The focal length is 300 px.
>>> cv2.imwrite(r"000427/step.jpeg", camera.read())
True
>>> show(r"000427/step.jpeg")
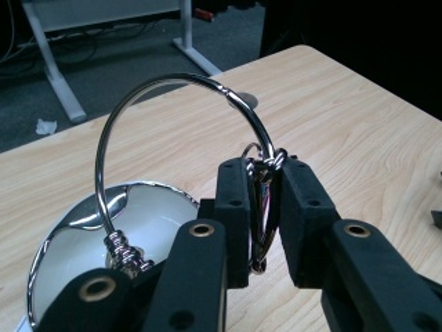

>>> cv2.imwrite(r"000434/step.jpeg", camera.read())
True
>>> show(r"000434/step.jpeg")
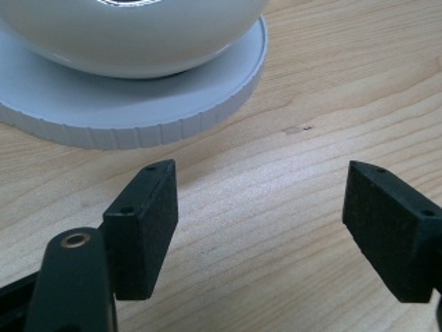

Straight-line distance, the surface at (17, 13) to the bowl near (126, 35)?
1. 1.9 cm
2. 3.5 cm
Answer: 2.
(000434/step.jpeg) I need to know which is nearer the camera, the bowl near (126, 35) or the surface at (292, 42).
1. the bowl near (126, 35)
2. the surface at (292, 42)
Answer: 1.
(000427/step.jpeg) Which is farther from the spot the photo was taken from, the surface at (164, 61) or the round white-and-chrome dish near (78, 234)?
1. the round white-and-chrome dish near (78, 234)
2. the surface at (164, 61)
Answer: 2.
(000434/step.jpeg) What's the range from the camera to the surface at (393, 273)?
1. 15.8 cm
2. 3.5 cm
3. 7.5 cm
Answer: 3.
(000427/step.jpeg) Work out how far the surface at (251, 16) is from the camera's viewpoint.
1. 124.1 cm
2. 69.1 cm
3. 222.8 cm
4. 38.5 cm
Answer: 3.
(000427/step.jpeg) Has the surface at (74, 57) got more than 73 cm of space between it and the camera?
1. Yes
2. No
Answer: 1.
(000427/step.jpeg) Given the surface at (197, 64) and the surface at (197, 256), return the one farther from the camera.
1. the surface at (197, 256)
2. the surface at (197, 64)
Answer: 2.
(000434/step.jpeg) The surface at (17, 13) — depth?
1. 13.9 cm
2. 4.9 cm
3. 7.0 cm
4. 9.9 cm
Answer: 4.
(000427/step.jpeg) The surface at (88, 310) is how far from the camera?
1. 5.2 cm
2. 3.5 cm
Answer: 1.
